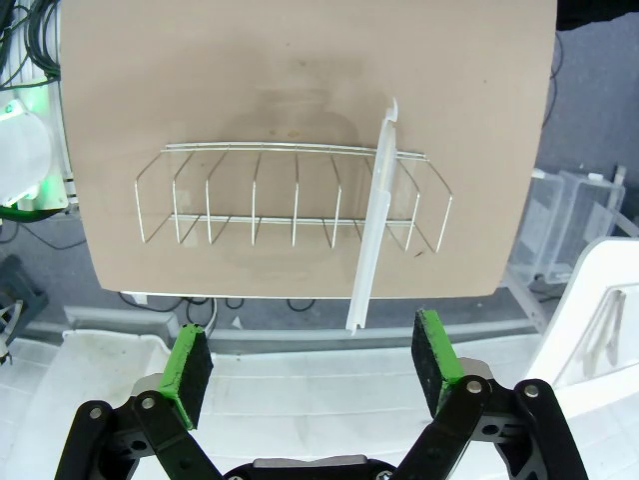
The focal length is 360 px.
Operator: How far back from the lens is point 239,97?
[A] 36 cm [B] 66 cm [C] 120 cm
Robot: A
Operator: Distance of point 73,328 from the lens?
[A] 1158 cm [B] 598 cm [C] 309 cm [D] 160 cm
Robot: D
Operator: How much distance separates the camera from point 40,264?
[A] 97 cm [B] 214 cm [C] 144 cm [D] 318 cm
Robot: C
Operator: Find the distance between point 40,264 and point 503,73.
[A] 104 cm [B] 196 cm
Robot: B
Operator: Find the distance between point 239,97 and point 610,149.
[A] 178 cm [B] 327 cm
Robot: A
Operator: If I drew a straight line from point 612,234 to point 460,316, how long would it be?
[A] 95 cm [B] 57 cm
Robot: A
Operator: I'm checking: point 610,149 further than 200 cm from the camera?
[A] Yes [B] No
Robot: B
